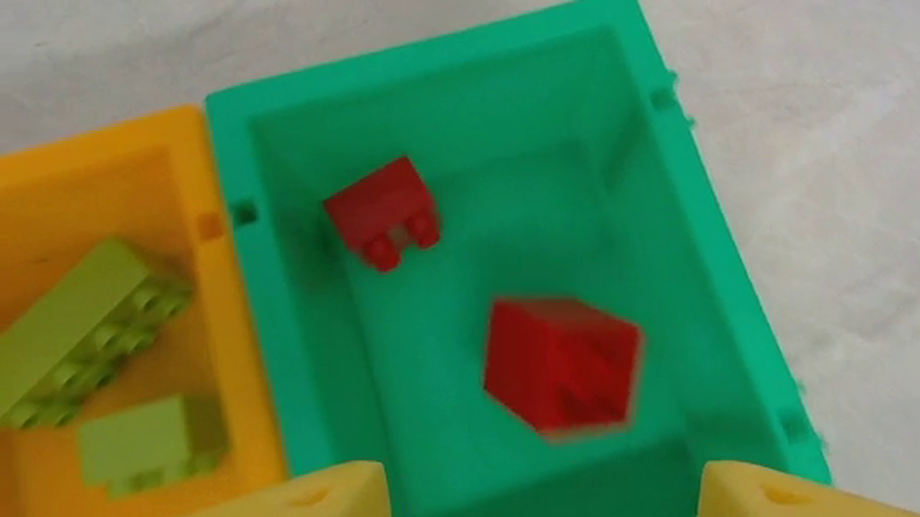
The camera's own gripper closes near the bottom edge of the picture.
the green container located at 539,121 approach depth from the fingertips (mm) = 157
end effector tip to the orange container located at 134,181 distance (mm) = 154
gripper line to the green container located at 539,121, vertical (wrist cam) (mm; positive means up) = 9
